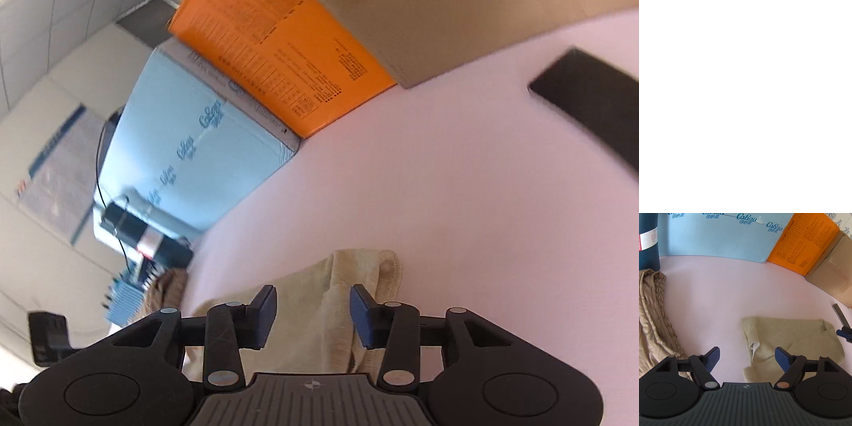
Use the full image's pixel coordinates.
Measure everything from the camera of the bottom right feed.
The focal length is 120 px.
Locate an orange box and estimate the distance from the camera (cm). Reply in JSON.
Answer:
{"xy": [804, 244], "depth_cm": 34.9}

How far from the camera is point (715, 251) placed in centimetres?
31.3

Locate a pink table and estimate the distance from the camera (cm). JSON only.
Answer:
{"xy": [717, 298], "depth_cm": 25.6}

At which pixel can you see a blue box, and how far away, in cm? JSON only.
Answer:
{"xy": [714, 236], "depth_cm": 26.7}

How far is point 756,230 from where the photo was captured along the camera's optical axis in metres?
0.276

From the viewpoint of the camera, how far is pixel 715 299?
252mm

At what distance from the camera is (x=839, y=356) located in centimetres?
28.6

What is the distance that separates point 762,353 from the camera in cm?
22.1

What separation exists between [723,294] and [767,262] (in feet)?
0.847

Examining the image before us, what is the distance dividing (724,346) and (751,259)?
0.302 m

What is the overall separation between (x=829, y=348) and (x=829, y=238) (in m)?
0.396

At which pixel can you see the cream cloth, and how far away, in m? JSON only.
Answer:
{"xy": [792, 341], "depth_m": 0.262}

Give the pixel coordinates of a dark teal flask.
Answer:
(645,242)

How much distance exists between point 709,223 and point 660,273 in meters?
0.172

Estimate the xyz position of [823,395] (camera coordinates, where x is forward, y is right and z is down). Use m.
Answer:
(0.044, 0.039, 0.039)

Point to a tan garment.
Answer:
[640,319]

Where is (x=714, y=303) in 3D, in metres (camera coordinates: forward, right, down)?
(0.246, -0.064, -0.032)

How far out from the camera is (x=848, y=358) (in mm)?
320

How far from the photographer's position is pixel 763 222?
0.839ft

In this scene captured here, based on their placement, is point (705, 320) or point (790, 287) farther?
point (790, 287)

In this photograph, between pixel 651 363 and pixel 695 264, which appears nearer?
pixel 651 363

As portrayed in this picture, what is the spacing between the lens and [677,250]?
0.883 feet

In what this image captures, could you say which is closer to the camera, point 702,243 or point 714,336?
point 714,336
